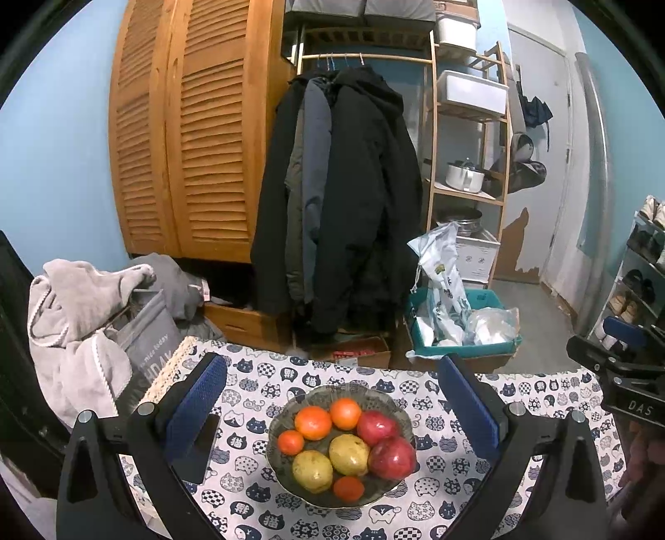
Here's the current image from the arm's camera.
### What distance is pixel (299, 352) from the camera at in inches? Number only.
40.7

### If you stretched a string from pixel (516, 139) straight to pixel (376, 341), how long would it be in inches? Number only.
37.8

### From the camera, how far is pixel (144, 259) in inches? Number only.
29.2

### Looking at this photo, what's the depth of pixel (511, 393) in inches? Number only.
17.0

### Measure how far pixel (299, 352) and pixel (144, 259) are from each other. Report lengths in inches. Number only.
28.3

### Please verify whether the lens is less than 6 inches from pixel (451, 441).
no

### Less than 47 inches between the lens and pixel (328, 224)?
yes

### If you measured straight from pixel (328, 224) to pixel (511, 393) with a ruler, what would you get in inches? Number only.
23.7

